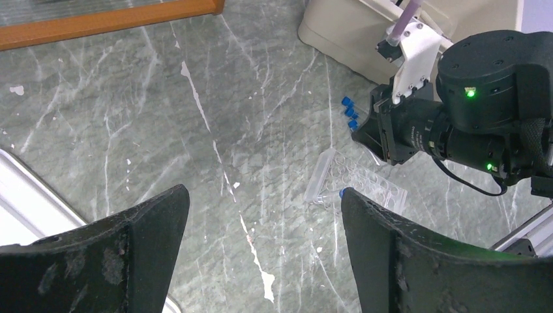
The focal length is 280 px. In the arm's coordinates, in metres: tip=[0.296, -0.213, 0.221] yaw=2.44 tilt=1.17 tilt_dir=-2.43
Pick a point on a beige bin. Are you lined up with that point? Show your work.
Beige bin: pixel (344, 25)
Spot straight below the gripper: (212, 212)
Gap right in the picture: about 0.140 m
Gap up in the picture: about 0.235 m
Picture right, in the arm's axes = (cos(yaw), sin(yaw)) = (cos(2.44), sin(2.44)) = (-0.764, 0.645)
Picture up, in the arm's axes = (-sin(yaw), cos(yaw)) = (-0.645, -0.764)
Move = gap right * picture right + gap up * picture up = 0.140 * (-0.764, 0.645) + 0.235 * (-0.645, -0.764) = (-0.259, -0.089) m
Target = tip + move = (0.296, -0.213) + (-0.259, -0.089) = (0.037, -0.302) m
Length of the move = sqrt((-0.259)^2 + (-0.089)^2) = 0.274 m
Lined up (within 0.02 m)? 0.274 >= 0.02, so no
